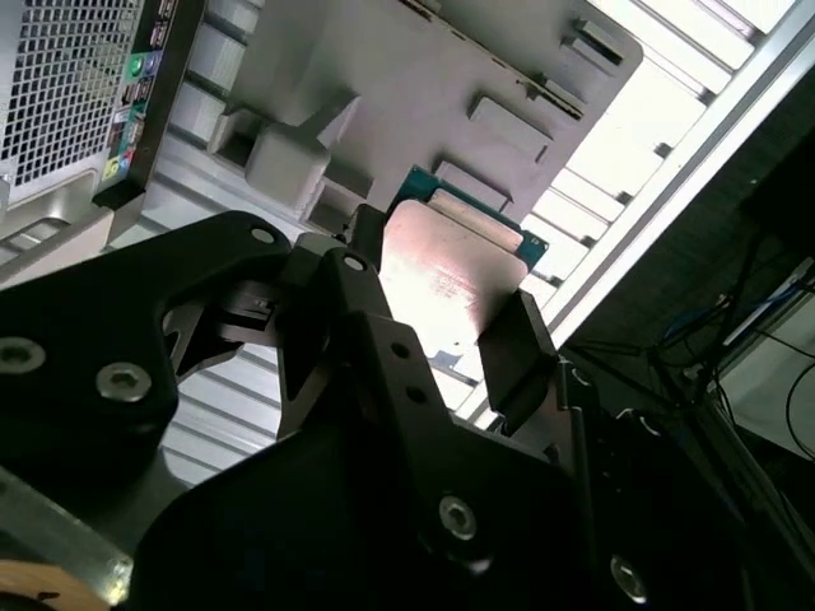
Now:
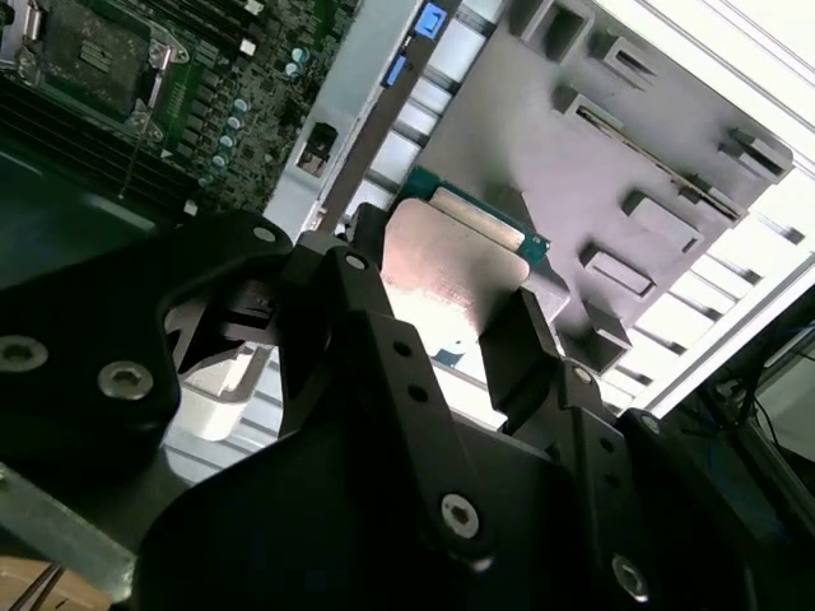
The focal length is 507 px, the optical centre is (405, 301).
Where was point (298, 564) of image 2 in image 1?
on the gripper
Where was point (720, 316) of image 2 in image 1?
[594, 242]
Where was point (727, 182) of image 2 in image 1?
[577, 82]
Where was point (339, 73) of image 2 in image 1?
out of view
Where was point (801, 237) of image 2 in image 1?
[669, 150]
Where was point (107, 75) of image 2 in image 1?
out of view
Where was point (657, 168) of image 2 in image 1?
[496, 64]
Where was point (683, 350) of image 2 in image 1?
[560, 283]
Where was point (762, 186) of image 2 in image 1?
[614, 85]
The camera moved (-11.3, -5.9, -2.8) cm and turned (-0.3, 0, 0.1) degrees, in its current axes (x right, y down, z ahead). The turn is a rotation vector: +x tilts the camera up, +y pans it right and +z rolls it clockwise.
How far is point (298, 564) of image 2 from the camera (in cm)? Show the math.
In image 1: it moves with the camera, so can't triangulate
Depth ≈ 5.8 cm
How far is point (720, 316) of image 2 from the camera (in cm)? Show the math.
In image 1: (594, 242)
Lens distortion: small
Without the rotation = (594, 242) rotated by (0.3, 0, -0.1) degrees = (594, 239)
Shift in x = 594 - 720 = -126 px
Pixels from centre = 594 - 405 = 189 px
Depth = (focal length * move right - pixels from centre * move ahead) / shift = (507 * (-11.3) - 189 * (-2.8)) / (-126) = (-5729.1 - (-529.2)) / (-126) = -5199.9 / (-126) = 41.3 cm
